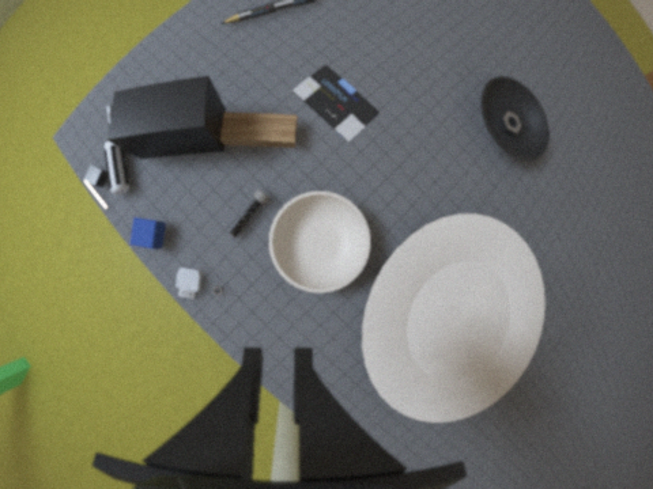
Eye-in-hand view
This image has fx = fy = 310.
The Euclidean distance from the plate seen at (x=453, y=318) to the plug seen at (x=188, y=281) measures 0.291 meters.
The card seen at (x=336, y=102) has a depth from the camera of 0.320 meters.
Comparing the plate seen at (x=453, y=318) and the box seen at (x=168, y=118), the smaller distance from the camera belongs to the box.
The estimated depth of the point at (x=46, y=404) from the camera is 1.042 meters.
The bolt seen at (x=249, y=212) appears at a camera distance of 0.301 meters.
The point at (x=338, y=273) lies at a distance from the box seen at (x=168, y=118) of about 0.216 meters.
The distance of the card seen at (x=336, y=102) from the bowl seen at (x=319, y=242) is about 0.156 meters.
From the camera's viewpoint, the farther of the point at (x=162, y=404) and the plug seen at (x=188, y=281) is the point at (x=162, y=404).
